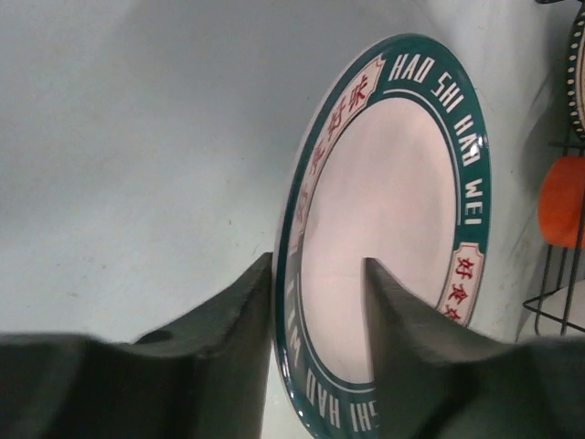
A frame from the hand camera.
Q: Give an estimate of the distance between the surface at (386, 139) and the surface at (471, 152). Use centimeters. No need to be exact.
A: 6 centimeters
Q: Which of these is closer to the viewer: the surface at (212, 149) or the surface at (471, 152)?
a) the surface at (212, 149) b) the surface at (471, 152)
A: a
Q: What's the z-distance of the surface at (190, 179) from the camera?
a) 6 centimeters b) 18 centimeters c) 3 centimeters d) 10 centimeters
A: b
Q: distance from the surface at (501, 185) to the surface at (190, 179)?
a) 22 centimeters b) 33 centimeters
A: a
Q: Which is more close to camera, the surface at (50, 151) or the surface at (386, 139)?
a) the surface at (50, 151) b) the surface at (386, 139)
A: a
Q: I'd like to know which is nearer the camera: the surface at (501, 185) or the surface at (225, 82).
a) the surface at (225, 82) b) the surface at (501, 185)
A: a
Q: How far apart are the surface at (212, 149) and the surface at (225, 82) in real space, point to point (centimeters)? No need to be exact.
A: 3 centimeters
